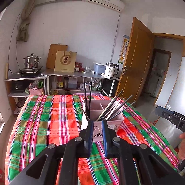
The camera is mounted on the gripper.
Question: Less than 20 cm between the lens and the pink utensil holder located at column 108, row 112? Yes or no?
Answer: no

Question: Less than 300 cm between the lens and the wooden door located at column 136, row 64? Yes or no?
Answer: yes

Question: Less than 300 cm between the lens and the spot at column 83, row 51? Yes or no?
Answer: yes

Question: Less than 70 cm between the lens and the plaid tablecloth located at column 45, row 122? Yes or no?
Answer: yes

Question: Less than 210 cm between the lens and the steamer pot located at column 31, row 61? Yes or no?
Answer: yes

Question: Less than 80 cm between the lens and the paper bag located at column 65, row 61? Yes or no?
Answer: no

